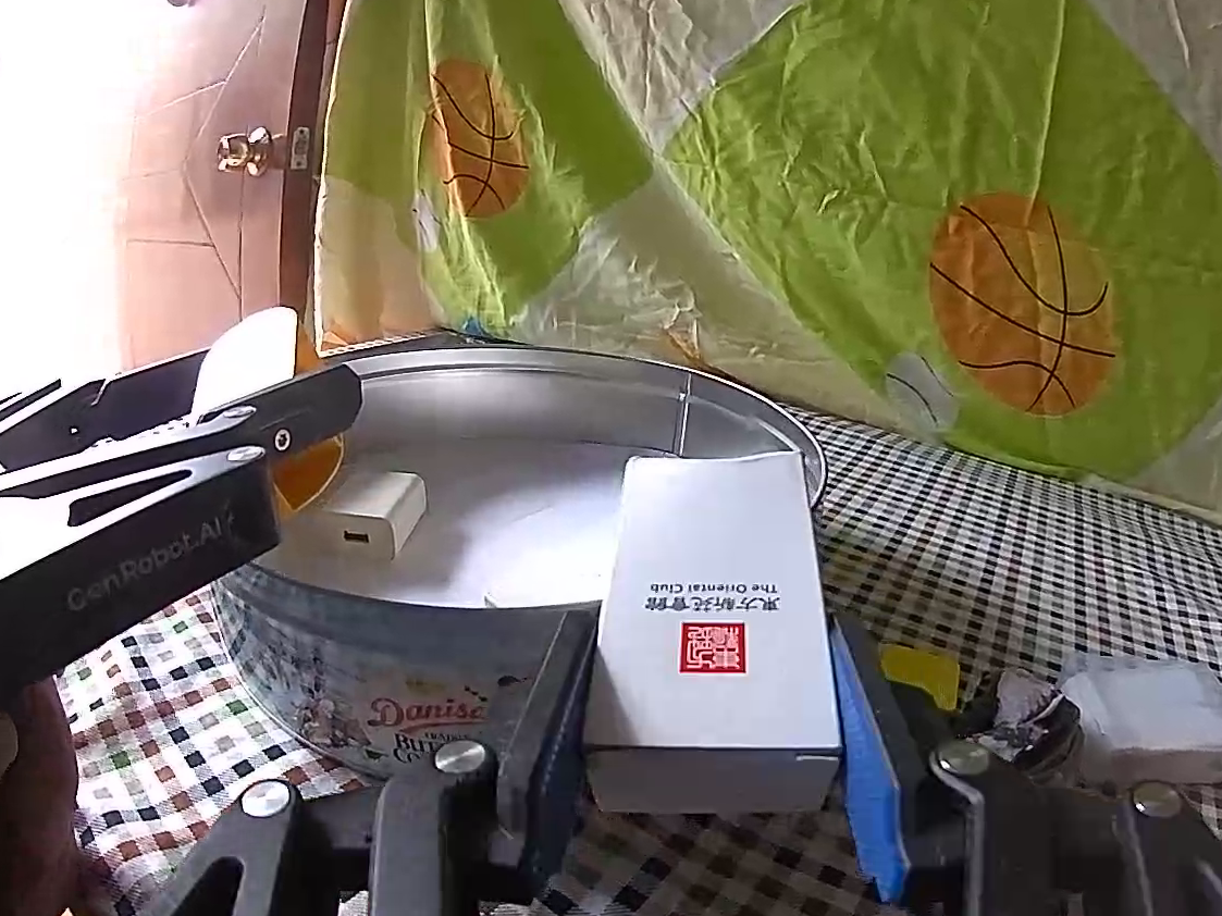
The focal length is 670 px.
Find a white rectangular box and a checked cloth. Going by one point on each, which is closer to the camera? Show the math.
White rectangular box: at (715, 556), depth ≈ 12.6 cm
Checked cloth: at (1188, 556), depth ≈ 37.4 cm
Comparison: 12.6 < 37.4
Closer to the camera: white rectangular box
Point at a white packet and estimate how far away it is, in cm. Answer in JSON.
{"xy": [1150, 714], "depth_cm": 19.7}
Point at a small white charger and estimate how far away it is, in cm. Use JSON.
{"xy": [367, 512], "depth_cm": 25.2}
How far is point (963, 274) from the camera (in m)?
0.455
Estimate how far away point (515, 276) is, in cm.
60.0
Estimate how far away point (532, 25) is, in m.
0.524
